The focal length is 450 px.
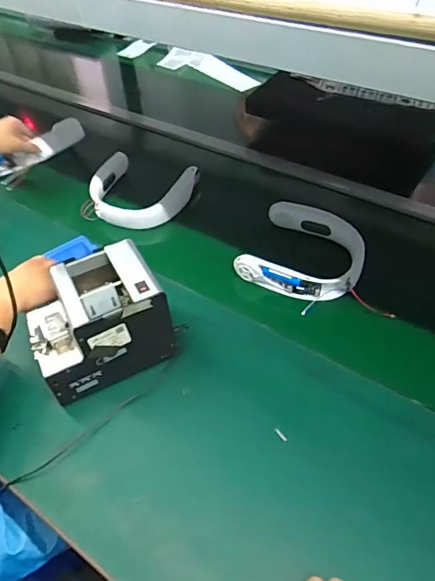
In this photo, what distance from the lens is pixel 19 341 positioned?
2.407 feet

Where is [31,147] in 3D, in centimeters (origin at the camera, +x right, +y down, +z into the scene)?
(-40.3, -31.1, 98.4)

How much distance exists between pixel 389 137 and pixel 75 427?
112.1cm

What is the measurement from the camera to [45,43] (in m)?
2.181

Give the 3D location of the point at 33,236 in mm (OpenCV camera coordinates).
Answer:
(-389, -113, 957)

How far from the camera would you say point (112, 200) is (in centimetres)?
110.9

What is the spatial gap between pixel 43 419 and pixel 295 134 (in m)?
1.181

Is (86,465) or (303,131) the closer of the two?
(86,465)

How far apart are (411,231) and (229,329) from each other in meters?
0.685

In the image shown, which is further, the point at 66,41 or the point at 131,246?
the point at 66,41

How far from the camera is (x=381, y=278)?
124.7cm

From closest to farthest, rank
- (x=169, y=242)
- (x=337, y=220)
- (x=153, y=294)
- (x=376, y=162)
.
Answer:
(x=153, y=294) → (x=337, y=220) → (x=169, y=242) → (x=376, y=162)

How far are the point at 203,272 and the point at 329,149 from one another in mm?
725

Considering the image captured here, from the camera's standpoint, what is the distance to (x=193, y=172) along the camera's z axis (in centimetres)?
101.7

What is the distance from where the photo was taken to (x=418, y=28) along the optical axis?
35.0 cm

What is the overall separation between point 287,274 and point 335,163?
30.43 inches

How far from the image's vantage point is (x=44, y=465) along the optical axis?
598mm

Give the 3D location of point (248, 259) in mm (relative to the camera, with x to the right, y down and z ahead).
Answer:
(55, -55, 805)

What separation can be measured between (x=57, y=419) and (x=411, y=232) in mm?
943

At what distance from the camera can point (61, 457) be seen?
60.3 centimetres

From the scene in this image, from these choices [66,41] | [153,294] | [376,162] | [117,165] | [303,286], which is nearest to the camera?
[153,294]

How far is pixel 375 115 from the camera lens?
4.180ft

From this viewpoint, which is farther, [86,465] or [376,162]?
[376,162]
